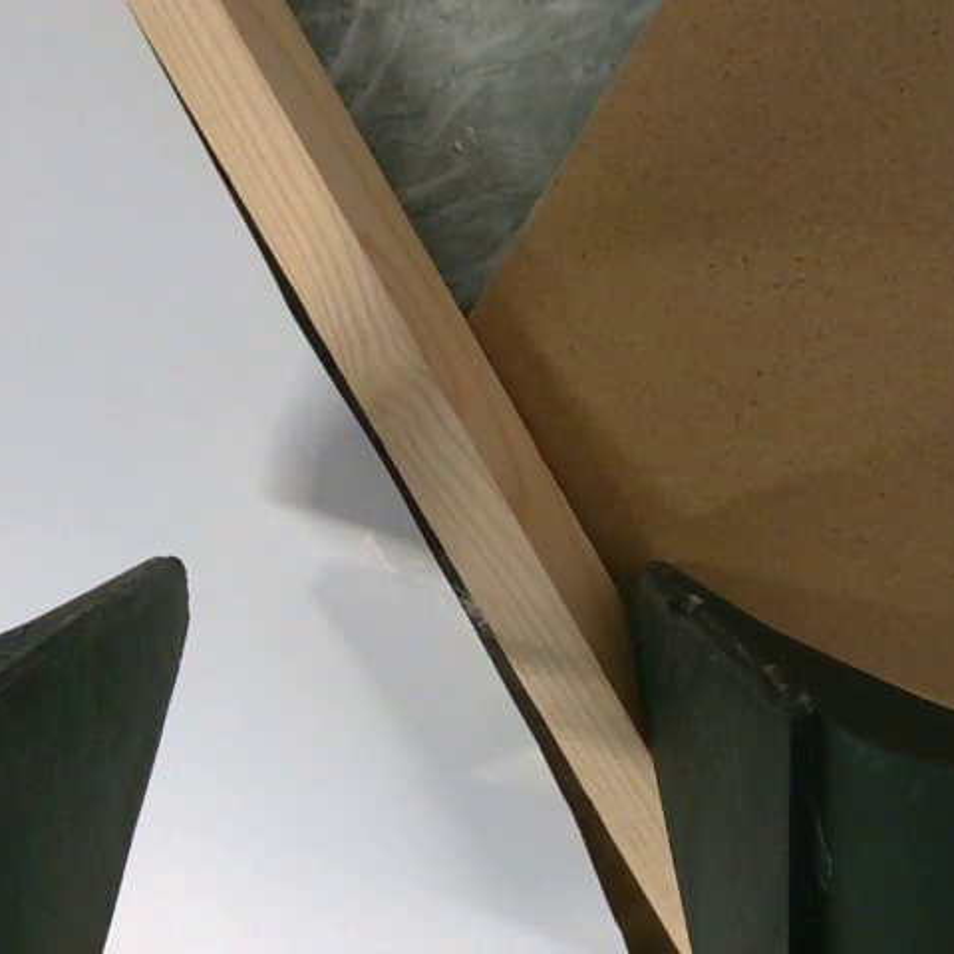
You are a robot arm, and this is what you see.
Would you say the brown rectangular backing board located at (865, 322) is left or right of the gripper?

right

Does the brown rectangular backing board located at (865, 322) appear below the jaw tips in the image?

no

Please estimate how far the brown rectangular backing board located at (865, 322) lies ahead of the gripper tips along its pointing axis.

1.6 cm

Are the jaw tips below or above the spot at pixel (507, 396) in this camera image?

below

